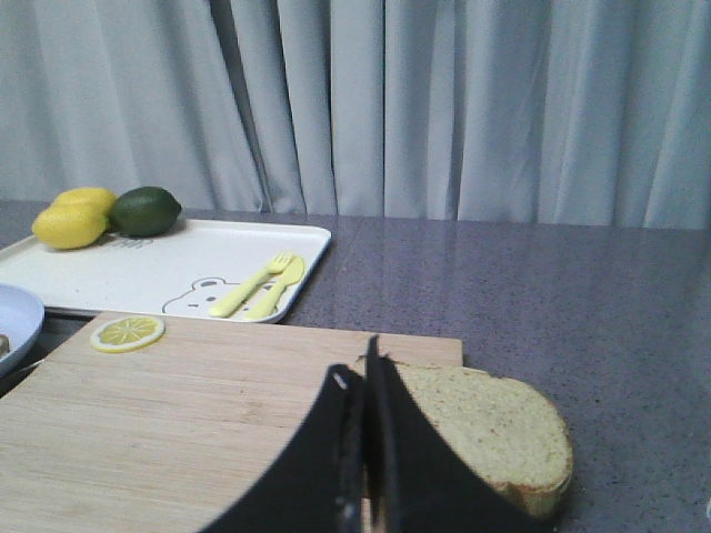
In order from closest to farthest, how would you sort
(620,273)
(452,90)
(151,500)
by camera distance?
(151,500)
(620,273)
(452,90)

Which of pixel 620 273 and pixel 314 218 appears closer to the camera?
pixel 620 273

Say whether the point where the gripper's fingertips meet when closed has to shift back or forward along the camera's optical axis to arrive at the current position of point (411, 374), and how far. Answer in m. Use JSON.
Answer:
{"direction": "forward", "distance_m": 0.268}

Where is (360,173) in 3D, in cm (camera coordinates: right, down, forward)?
(1.3, -11.8, 80.5)

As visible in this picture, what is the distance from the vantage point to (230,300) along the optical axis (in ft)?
1.788

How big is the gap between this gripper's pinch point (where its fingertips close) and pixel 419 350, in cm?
33.7

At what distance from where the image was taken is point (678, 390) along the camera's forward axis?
42.5 centimetres

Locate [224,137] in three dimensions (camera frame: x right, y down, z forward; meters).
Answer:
(-0.189, -0.173, 0.816)

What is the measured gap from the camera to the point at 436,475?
0.237ft

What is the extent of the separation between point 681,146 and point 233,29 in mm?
611

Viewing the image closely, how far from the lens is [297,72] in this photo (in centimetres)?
75.9

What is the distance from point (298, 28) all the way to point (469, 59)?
230 mm

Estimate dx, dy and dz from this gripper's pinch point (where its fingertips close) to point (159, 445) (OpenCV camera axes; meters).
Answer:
(-0.124, 0.089, 0.230)

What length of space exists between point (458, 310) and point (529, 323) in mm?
68

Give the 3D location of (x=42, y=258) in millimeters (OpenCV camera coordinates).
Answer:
(-374, 5, 667)

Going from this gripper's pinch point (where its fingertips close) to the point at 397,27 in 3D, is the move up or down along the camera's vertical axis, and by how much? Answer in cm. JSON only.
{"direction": "up", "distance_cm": 32.3}

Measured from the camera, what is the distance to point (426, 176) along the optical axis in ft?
2.642

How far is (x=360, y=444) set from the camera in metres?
0.091

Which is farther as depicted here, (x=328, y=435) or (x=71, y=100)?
(x=71, y=100)

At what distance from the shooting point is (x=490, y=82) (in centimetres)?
71.3

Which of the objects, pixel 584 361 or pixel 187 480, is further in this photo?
pixel 584 361

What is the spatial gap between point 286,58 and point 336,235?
0.837ft

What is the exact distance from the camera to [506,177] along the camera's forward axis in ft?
2.547

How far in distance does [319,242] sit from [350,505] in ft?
2.109

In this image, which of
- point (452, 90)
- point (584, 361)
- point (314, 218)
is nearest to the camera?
point (584, 361)

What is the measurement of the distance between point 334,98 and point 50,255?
421mm

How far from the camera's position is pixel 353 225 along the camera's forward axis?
787mm
